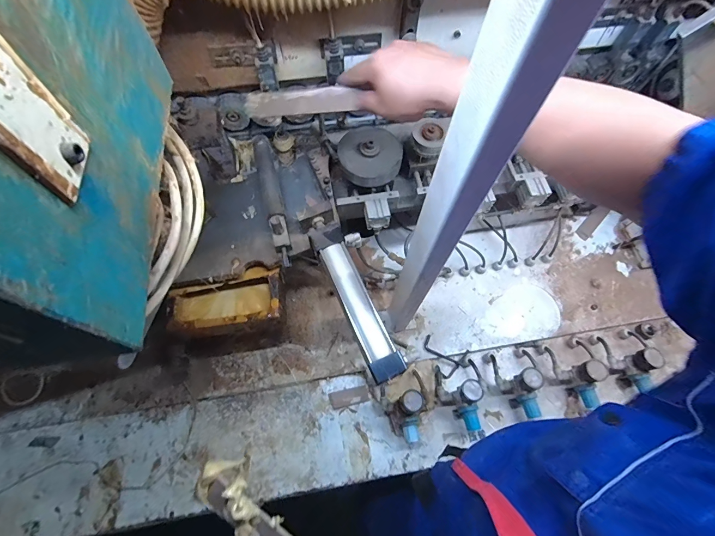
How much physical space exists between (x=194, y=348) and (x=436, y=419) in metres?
0.527

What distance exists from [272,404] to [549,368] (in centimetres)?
59.5

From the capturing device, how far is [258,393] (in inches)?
27.91

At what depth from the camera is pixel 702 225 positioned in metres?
0.253

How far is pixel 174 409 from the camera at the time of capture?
27.63 inches

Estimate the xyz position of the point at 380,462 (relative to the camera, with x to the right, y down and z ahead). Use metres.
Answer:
(0.045, 0.379, 0.658)

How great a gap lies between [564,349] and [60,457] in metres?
1.070

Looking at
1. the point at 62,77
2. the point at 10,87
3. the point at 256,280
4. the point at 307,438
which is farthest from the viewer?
the point at 307,438

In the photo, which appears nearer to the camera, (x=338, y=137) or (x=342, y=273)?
(x=342, y=273)

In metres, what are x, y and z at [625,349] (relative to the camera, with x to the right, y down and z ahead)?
(0.600, 0.183, 0.755)

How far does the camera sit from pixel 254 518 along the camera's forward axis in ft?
1.101

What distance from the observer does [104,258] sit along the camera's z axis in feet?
0.669

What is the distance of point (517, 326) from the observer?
29.95 inches

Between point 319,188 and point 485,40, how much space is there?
46.4 cm

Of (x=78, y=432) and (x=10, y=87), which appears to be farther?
(x=78, y=432)

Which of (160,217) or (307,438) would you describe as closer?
(160,217)

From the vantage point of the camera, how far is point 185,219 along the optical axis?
32.4cm

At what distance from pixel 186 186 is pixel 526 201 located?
2.138 ft

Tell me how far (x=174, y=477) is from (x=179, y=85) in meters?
0.719

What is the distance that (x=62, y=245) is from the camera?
173 millimetres

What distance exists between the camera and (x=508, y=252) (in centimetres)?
81.1

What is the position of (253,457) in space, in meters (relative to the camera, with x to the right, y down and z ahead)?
(-0.204, 0.372, 0.661)

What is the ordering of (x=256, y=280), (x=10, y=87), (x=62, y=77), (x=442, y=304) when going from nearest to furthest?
1. (x=10, y=87)
2. (x=62, y=77)
3. (x=256, y=280)
4. (x=442, y=304)
